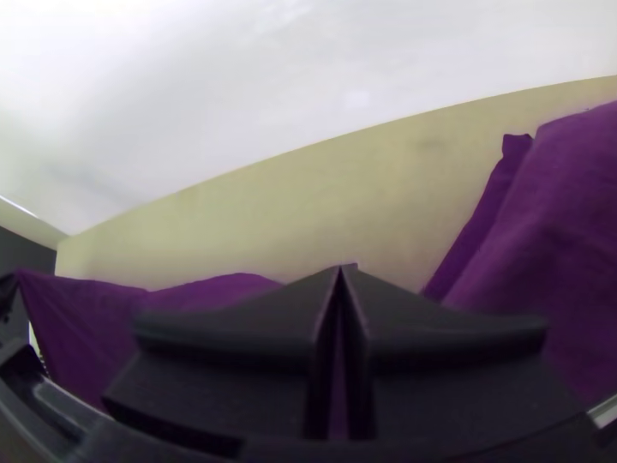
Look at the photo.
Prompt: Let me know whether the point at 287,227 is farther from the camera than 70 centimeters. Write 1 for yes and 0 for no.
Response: 0

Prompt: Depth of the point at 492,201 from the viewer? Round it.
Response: 16 centimeters

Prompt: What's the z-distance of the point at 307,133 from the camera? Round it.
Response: 46 centimeters

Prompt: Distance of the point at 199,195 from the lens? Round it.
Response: 36 centimeters

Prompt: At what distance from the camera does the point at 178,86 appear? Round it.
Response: 35 centimeters

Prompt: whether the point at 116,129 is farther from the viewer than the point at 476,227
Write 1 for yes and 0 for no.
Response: 1

